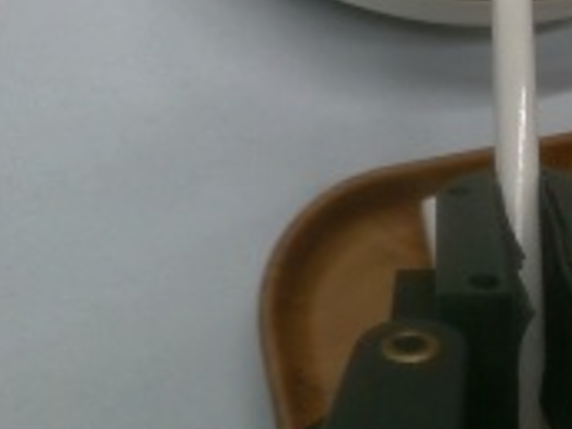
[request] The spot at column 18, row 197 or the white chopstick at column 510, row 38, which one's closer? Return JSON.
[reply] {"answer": "white chopstick at column 510, row 38"}
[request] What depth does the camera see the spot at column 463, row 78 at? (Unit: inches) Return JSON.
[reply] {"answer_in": 7.7}
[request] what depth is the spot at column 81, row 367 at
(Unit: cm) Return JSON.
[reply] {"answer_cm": 15.8}
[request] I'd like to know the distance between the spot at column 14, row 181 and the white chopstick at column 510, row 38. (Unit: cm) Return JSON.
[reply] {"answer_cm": 12.9}
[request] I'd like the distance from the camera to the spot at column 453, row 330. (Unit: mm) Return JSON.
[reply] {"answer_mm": 69}
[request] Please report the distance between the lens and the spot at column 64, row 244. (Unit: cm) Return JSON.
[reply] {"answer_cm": 17.5}
